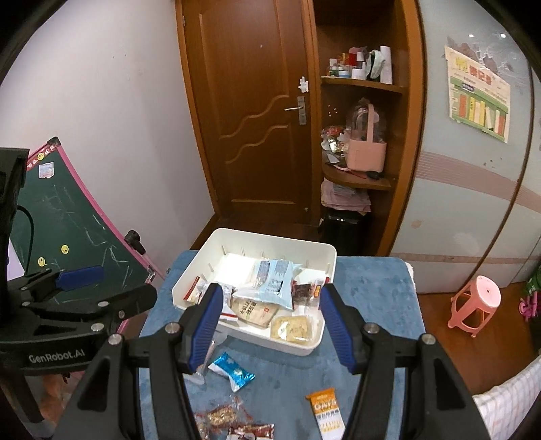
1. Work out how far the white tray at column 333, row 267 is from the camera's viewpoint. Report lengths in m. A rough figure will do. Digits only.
0.41
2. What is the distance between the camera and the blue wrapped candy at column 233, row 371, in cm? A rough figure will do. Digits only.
32
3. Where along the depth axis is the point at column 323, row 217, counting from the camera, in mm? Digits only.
1253
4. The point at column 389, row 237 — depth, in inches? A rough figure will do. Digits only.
33
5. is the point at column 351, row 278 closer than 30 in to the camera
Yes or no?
Yes
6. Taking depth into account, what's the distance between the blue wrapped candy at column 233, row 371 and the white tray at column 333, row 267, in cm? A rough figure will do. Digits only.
29
